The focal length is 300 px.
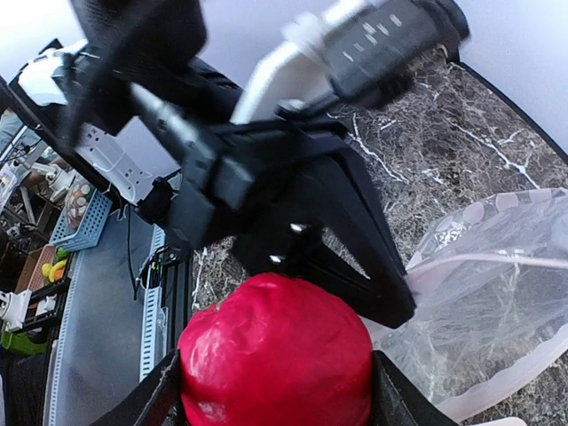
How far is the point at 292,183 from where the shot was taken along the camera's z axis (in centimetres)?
11.0

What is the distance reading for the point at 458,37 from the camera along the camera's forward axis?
3.01 inches

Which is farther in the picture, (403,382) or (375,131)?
(375,131)

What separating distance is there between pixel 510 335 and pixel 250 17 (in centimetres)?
70.1

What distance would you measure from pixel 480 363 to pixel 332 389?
32.8 cm

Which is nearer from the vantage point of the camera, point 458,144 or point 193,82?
point 193,82

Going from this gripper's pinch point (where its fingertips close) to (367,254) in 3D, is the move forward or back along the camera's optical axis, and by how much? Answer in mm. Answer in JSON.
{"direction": "forward", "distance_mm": 19}

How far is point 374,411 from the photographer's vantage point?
0.080 meters

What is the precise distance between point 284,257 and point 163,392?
0.076m

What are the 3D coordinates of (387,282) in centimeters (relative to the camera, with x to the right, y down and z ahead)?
(4.4, 2.7, 11.3)

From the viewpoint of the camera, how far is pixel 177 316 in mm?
520

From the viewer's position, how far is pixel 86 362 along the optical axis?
1.809 feet

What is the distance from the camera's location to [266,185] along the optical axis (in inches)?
4.04

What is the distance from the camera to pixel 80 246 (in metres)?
0.806

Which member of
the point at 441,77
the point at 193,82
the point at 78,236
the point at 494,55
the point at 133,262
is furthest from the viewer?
the point at 78,236

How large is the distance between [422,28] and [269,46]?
60.3cm

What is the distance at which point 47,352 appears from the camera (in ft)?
2.094

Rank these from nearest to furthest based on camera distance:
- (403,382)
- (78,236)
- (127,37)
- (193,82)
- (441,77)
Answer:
(403,382) < (127,37) < (193,82) < (441,77) < (78,236)

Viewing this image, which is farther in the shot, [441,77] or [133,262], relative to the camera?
[133,262]

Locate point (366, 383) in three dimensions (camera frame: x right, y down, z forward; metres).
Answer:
(0.028, 0.053, 0.082)

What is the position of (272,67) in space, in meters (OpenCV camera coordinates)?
(-0.001, -0.053, 0.102)

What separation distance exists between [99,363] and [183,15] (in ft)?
2.237

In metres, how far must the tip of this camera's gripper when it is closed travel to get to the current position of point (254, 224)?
0.059

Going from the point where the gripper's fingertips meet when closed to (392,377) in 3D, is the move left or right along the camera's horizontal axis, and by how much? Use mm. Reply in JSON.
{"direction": "right", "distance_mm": 33}

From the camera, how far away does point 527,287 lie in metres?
0.290

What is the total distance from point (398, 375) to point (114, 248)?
823mm

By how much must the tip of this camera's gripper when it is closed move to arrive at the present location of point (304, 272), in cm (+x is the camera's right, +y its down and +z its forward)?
(1.3, -2.5, 4.4)
